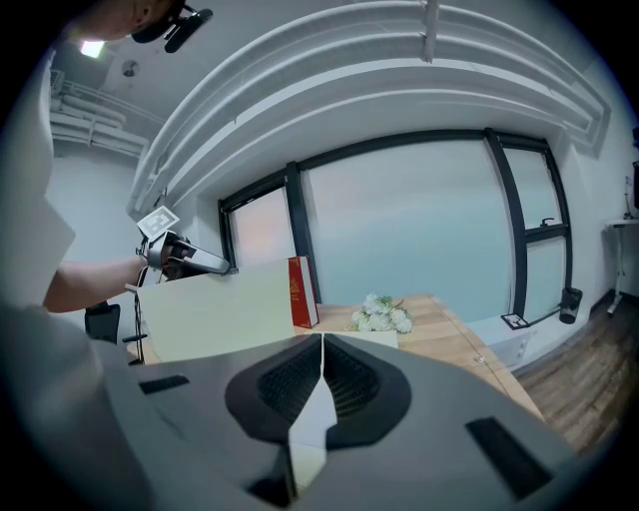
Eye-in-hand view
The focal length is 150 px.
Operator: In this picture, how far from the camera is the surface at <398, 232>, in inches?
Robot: I'd estimate 37.7 in.
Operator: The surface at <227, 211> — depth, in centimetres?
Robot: Maybe 140.5 cm.
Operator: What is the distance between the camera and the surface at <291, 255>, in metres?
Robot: Around 1.241 m.
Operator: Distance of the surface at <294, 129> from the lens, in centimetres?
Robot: It's 81.4 cm away.
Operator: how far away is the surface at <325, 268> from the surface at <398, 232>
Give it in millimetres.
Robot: ~593 mm
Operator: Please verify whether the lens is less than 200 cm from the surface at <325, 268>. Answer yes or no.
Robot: Yes.
